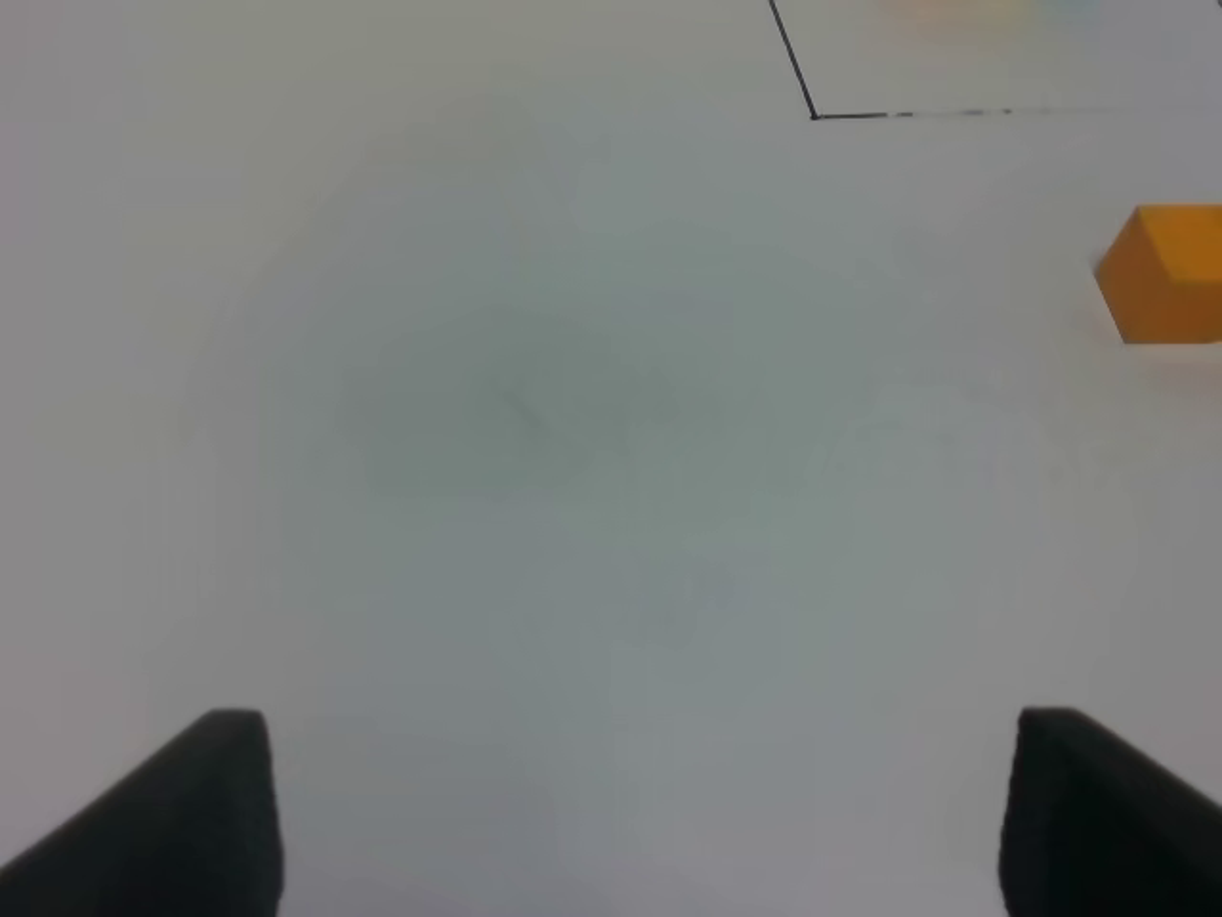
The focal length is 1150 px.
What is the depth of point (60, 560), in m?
0.35
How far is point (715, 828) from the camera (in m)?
0.32
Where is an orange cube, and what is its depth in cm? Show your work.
Position in the image: (1165, 279)
Edge pixels: (1158, 205), (1158, 342)
Apparent size = 342 - 205 = 137 px
Physical size: about 5.2 cm
Depth = focal length * physical size / apparent size = 1150 * 5.2 / 137 = 43.6 cm
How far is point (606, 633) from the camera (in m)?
0.35
